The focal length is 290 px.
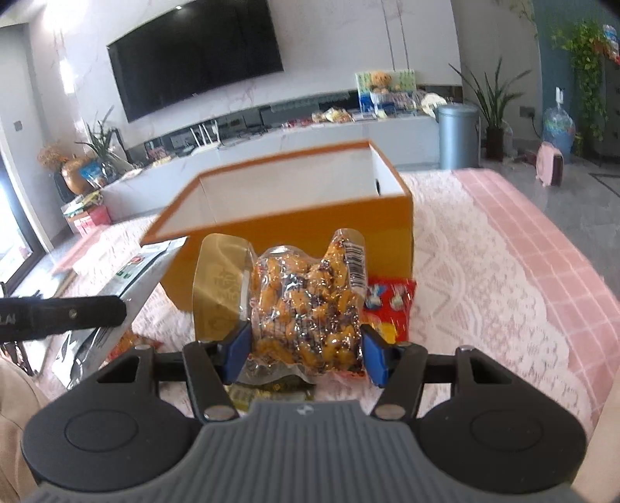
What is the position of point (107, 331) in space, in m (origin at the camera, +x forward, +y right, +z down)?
(0.136, -0.115, 0.041)

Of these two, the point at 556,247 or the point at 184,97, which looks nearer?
the point at 556,247

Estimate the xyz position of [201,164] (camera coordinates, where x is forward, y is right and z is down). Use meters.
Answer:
(1.736, -0.688, -0.632)

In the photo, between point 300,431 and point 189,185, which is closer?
point 300,431

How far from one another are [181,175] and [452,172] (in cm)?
174.0

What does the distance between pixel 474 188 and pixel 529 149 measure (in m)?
1.940

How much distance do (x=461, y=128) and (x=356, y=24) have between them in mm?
931

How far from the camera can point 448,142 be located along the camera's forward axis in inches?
55.26

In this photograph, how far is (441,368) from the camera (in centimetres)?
7.8

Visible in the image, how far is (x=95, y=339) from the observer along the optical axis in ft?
0.428

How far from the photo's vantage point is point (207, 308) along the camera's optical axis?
5.53 inches

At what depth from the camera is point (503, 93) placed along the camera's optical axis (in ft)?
4.651

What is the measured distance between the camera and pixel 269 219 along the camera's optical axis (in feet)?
0.878

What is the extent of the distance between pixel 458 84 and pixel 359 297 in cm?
211.8

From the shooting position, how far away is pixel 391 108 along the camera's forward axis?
1.566m

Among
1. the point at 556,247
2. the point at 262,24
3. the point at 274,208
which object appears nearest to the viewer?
the point at 556,247

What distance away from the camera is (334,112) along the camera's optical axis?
65.01 inches
